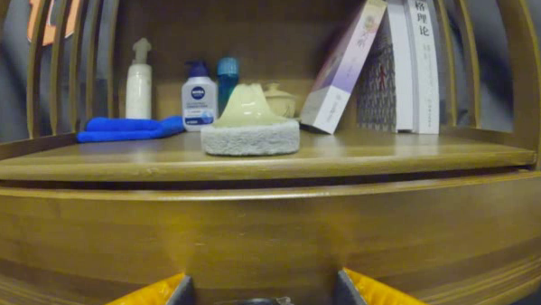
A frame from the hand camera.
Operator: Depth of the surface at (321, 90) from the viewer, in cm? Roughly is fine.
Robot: 41 cm
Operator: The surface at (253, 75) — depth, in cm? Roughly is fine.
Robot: 52 cm
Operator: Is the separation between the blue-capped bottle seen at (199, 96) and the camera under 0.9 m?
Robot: Yes
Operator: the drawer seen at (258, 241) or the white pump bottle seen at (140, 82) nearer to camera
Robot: The drawer
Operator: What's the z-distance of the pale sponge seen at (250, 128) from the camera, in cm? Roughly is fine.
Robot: 20 cm
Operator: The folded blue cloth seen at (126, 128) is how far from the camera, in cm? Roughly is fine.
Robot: 38 cm
